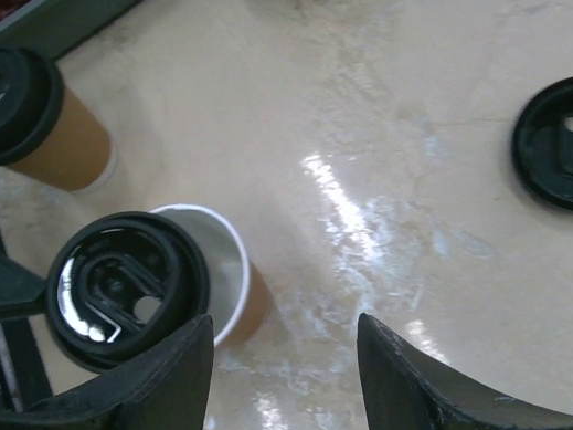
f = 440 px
Q1. To grab the cup from the side while staying clear of the black lid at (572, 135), approach from its right or left side, camera's view?
A1. left

Q2. Working right-to-left across the frame, which of the cup and the black lid gets handled last, the black lid or the cup?
A2. the cup

